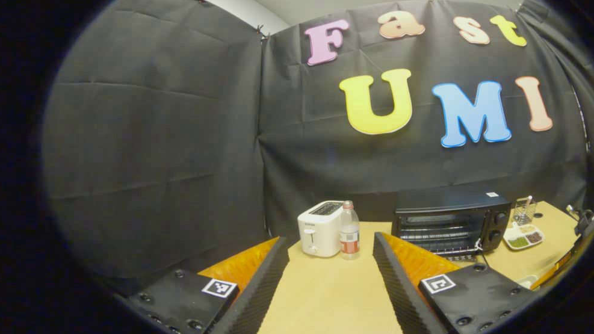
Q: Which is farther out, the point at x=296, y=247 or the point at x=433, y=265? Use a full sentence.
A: When the point at x=296, y=247 and the point at x=433, y=265 are compared by camera distance, the farther is the point at x=296, y=247.
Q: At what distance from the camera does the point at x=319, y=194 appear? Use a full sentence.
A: In this image, the depth of the point at x=319, y=194 is roughly 0.981 m.
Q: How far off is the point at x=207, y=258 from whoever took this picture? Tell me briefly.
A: The camera depth at the point at x=207, y=258 is 0.751 m.
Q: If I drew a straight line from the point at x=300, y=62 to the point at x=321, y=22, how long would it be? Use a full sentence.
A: A string stretched from the point at x=300, y=62 to the point at x=321, y=22 would measure 0.391 m.
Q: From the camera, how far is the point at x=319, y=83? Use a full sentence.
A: As far as I can tell, the point at x=319, y=83 is 0.946 m from the camera.
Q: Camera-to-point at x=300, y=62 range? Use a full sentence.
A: Looking through the camera, the point at x=300, y=62 is about 1.013 m away.
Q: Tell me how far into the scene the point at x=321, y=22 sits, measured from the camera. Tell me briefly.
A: The point at x=321, y=22 sits 0.932 m from the camera.
